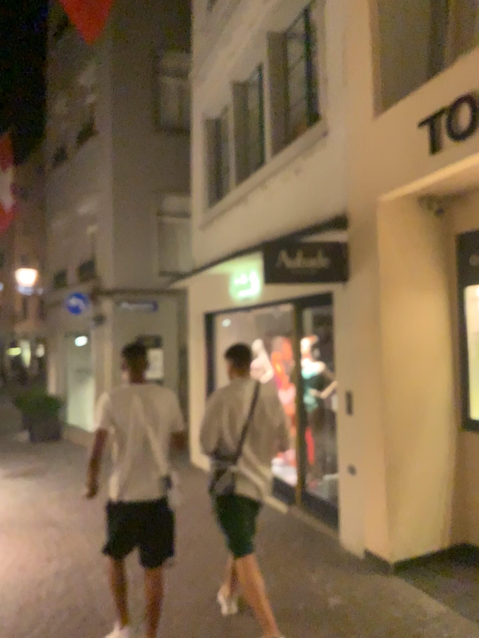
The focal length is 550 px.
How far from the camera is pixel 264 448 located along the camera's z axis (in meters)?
3.32

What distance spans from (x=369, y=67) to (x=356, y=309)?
1.92 meters

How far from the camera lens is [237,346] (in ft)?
11.2

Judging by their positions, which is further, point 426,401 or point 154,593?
point 426,401

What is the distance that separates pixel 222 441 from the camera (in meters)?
3.26

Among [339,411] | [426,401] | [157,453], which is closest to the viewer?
[157,453]

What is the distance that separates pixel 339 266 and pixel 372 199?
63 centimetres

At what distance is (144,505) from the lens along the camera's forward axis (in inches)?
124

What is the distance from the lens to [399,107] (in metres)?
3.93

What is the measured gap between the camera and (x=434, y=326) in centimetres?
441

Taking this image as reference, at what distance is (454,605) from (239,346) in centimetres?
219

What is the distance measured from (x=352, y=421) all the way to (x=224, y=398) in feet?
5.96

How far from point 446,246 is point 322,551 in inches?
108

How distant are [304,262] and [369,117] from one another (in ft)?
4.11

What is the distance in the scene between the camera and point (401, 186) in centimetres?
393

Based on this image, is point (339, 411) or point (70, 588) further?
point (339, 411)

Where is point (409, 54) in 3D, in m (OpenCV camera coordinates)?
(1.38, -2.08, 4.41)

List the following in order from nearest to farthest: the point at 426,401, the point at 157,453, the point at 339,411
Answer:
1. the point at 157,453
2. the point at 426,401
3. the point at 339,411

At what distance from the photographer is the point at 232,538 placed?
3.20 meters

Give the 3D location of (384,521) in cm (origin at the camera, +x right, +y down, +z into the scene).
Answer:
(113, 162, 422)

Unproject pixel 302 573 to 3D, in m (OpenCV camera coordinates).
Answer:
(0.48, 1.98, 4.14)

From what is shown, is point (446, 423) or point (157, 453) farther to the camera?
point (446, 423)

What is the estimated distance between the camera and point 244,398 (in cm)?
328
